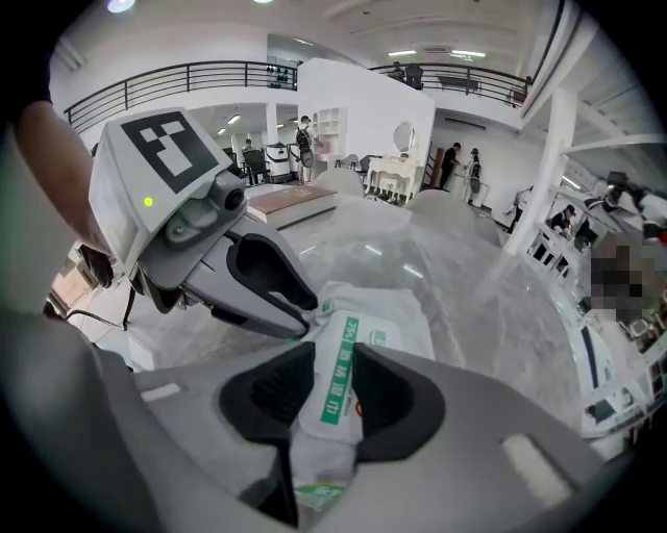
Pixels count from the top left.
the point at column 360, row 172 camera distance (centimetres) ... 342
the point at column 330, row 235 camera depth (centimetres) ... 33
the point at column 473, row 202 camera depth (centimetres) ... 386
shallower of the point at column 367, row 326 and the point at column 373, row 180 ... point at column 367, row 326
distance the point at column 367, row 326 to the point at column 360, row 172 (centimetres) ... 406
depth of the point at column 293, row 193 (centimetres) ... 42
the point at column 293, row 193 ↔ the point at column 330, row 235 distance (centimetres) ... 21
